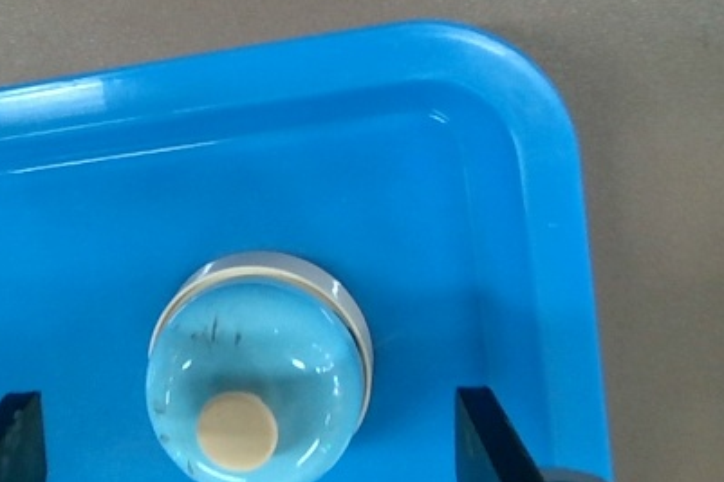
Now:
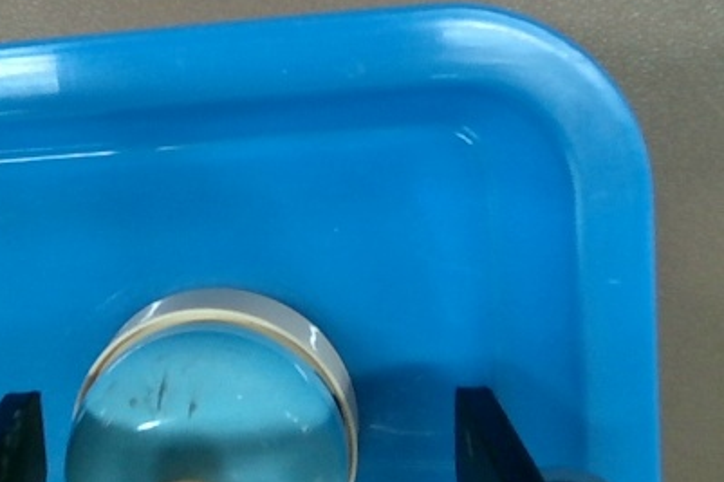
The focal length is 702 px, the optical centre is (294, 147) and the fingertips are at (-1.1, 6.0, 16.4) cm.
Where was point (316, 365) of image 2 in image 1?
[335, 307]
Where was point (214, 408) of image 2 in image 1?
[255, 339]
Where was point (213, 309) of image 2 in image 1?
[253, 267]
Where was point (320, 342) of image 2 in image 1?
[340, 291]
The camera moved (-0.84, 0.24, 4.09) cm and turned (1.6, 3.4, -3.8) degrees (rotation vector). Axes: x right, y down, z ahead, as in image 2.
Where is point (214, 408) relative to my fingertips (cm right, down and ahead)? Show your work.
In image 1: (255, 339)
Lens distortion: small
Corrected for the turn = (255, 339) rotated by (-1.6, -3.4, 3.8) degrees = (199, 357)
Shift in y = 357 − 408 = -51 px
Pixels from centre = 357 − 147 = 210 px
Depth = (focal length × move down − pixels from centre × move ahead) / shift = (702 × 0.24 − 210 × 4.09) / (-51) = (168.48 − 858.9) / (-51) = -690.42 / (-51) = 13.5 cm
Right of the camera = (x − centre x) × depth / focal length = (214 − 294) × 13.5 / 702 = -1.5 cm
Down from the camera = (y − centre y) × depth / focal length = (408 − 147) × 13.5 / 702 = 5.0 cm
Offset = (right, down, depth) − fingertips = (-1.5, 5.0, 13.5) − (-1.1, 6.0, 16.4) = (-0.4, -1.0, -2.9) cm
Between the fingers? maybe
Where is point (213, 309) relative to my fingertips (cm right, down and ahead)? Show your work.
In image 1: (253, 267)
Lens distortion: small
Corrected for the turn = (253, 267) rotated by (-1.6, -3.4, 3.8) degrees = (202, 284)
Shift in y = 284 − 309 = -25 px
Pixels from centre = 284 − 147 = 137 px
Depth = (focal length × move down − pixels from centre × move ahead) / shift = (702 × 0.24 − 137 × 4.09) / (-25) = (168.48 − 560.33) / (-25) = -391.85 / (-25) = 15.7 cm
Right of the camera = (x − centre x) × depth / focal length = (213 − 294) × 15.7 / 702 = -1.8 cm
Down from the camera = (y − centre y) × depth / focal length = (309 − 147) × 15.7 / 702 = 3.6 cm
Offset = (right, down, depth) − fingertips = (-1.8, 3.6, 15.7) − (-1.1, 6.0, 16.4) = (-0.7, -2.4, -0.7) cm
Between the fingers? no
